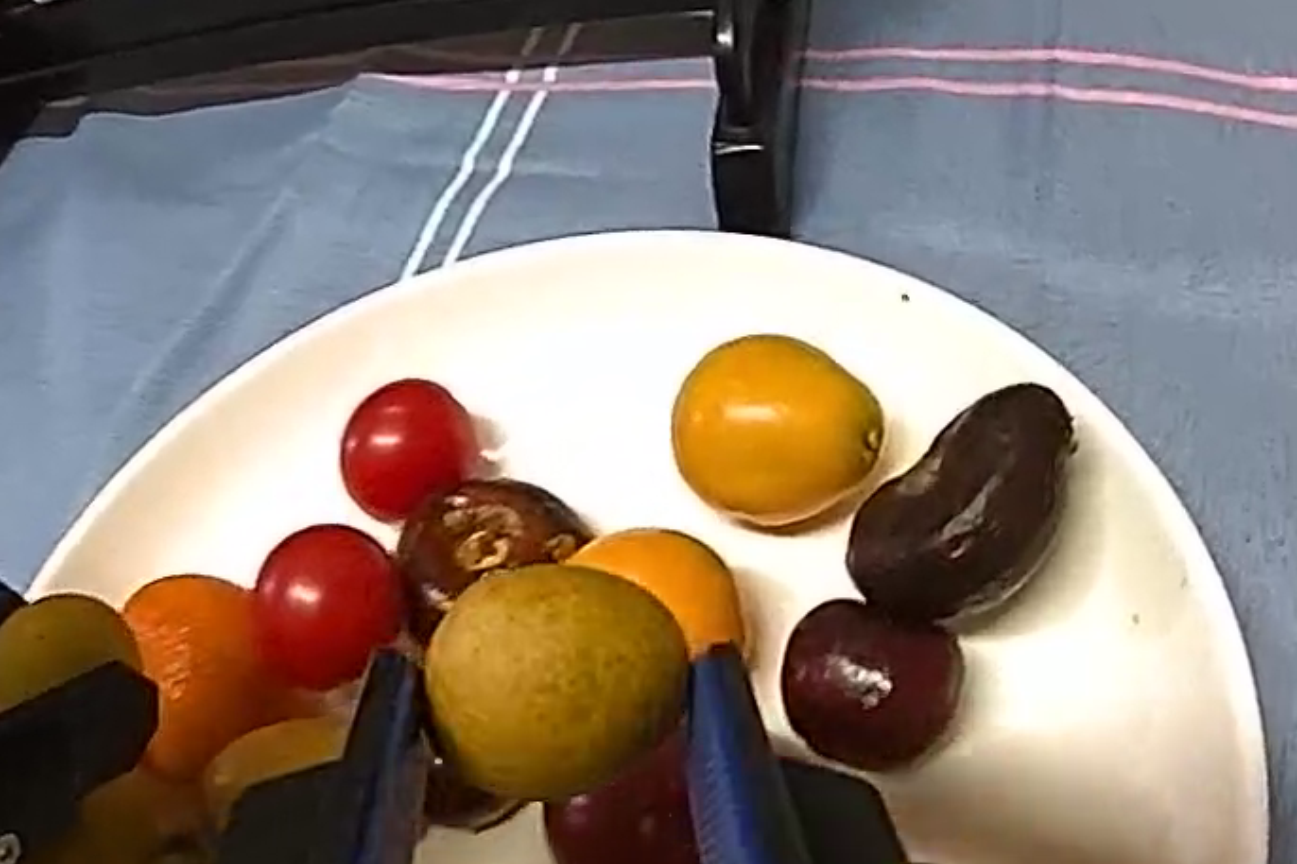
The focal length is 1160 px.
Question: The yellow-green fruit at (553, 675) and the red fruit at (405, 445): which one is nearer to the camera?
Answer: the yellow-green fruit

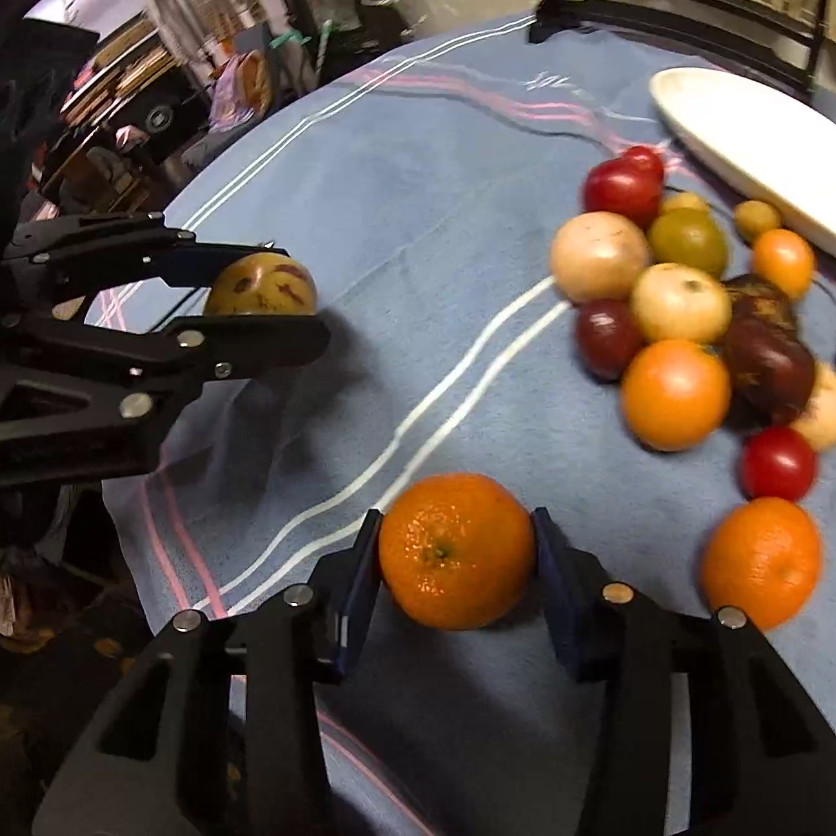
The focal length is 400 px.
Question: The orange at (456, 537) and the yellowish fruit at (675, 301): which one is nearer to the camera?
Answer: the orange

